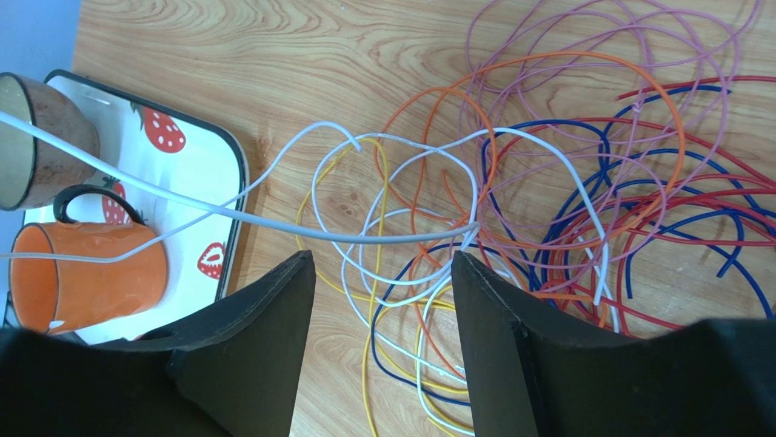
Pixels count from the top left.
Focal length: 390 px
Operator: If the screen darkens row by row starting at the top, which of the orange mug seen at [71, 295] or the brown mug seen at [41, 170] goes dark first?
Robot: the brown mug
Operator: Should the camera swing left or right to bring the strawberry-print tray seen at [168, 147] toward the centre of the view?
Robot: left
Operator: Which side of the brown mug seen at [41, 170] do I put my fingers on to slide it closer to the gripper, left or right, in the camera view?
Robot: left
